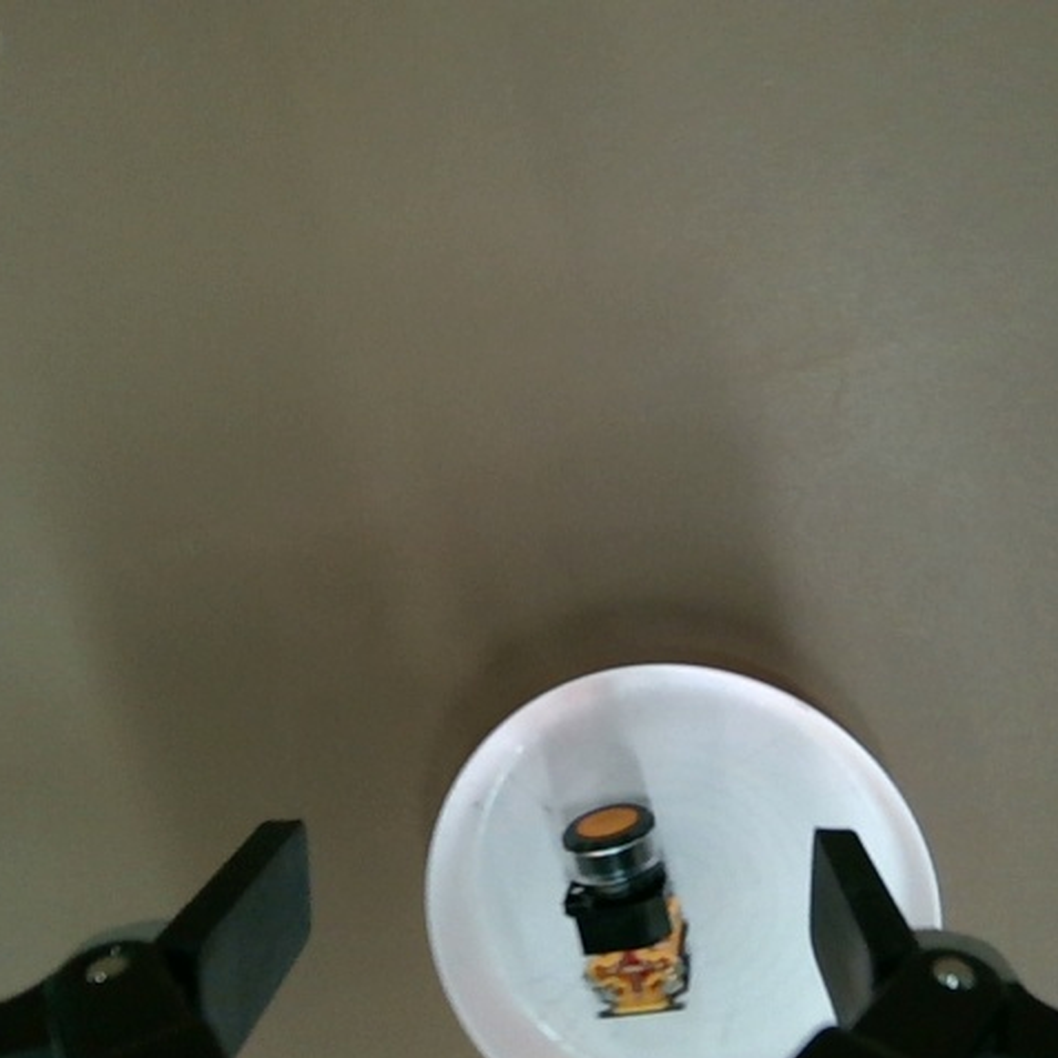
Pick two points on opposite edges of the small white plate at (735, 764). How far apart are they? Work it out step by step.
Actual size ~ 18.2 cm
Edge pixels: (429, 865), (930, 865)
Apparent size = 930 - 429 = 501 px
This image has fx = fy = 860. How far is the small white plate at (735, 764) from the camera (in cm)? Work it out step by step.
Depth = focal length * actual size / apparent size = 860 * 18.2 / 501 = 31.2 cm
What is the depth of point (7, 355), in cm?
35.6
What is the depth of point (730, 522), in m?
0.31
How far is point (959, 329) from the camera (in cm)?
29.8
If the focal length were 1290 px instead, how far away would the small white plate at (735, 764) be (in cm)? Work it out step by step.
Depth = focal length * actual size / apparent size = 1290 * 18.2 / 501 = 46.9 cm
